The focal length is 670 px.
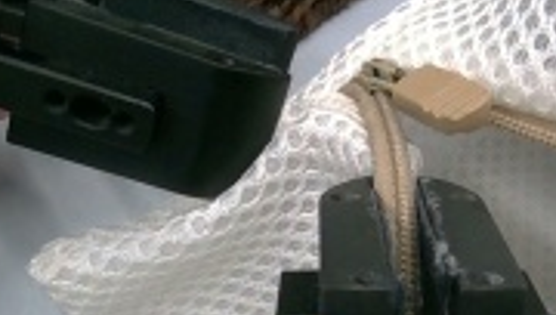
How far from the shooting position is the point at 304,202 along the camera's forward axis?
0.118 m

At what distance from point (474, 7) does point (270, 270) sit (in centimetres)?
5.8

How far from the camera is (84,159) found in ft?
0.384

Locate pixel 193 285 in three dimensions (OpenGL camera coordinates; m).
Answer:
(-0.015, -0.024, -0.126)

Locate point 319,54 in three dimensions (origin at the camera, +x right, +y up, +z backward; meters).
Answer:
(0.013, 0.029, -0.195)

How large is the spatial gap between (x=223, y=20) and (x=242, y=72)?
0.057 ft

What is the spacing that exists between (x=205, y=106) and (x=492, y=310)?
6.1 centimetres

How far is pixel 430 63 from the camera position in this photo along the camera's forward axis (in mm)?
106

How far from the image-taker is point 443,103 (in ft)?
0.323

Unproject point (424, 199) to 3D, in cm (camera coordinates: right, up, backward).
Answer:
(2.1, -0.6, -9.2)

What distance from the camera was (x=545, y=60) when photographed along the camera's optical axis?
0.097 meters

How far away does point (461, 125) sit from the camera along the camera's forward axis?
9.7 centimetres

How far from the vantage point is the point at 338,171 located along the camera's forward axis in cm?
10.7

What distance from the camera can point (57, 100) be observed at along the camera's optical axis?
0.114m

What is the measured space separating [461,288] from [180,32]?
2.97 inches

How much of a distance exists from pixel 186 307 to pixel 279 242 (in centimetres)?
2.2

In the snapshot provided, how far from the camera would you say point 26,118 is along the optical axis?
11.4 cm
